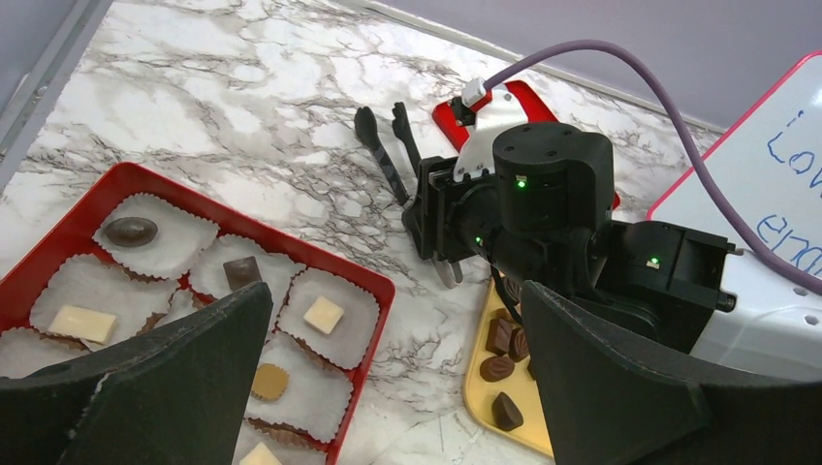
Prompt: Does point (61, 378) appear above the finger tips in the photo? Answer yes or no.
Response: No.

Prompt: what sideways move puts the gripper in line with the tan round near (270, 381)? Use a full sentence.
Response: Seen from the wrist camera, the tan round near (270, 381) is offset from the fingertips by 10.7 cm to the left.

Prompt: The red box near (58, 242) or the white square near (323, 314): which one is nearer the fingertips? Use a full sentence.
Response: Between the white square near (323, 314) and the red box near (58, 242), the end-of-arm tool is nearest to the white square.

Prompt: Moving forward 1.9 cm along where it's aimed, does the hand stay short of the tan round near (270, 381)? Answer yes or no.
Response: Yes

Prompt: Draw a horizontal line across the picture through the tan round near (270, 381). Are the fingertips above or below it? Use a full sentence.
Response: The fingertips appear above the tan round near (270, 381) in the picture.

